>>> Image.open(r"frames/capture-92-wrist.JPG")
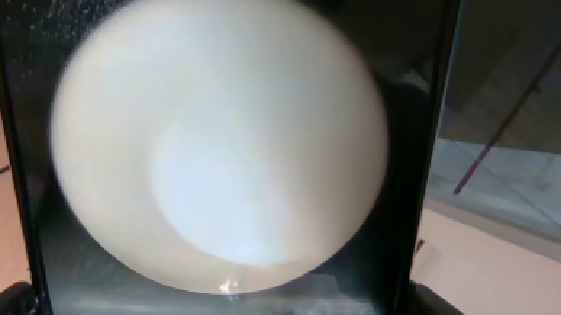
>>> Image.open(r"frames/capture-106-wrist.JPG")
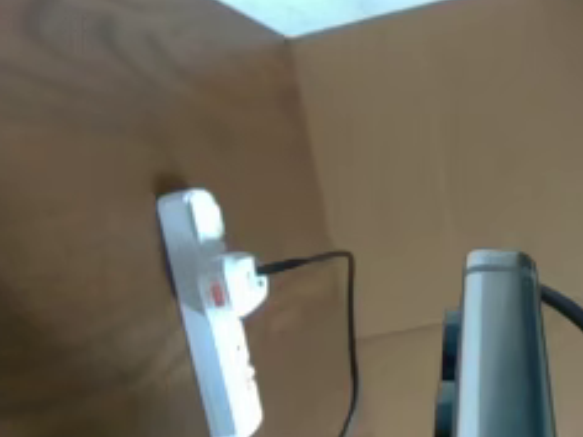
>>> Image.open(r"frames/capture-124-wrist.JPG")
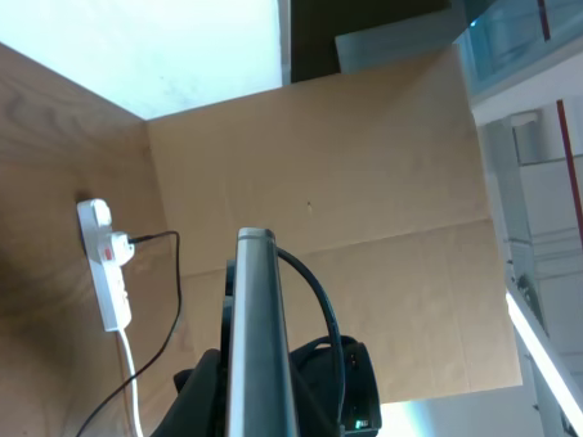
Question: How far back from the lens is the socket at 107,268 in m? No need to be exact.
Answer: 0.62 metres

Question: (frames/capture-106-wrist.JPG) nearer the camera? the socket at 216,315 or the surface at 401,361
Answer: the socket at 216,315

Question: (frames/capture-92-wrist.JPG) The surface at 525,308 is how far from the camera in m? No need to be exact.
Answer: 2.57 metres

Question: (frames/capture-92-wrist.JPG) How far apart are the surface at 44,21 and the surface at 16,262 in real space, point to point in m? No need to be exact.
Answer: 1.00 metres

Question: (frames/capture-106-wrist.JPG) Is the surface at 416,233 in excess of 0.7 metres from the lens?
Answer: yes

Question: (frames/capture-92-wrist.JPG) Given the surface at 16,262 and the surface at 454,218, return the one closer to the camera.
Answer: the surface at 16,262

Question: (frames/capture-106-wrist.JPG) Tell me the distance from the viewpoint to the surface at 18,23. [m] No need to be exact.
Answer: 0.57 metres

